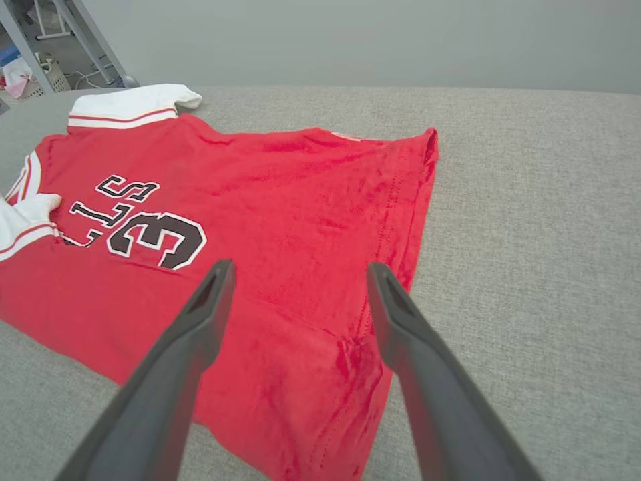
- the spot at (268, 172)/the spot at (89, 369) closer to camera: The spot at (89, 369)
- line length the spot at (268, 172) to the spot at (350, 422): 19.2 cm
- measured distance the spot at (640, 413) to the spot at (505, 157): 17.9 cm
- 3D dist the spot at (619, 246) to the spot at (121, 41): 88.5 cm
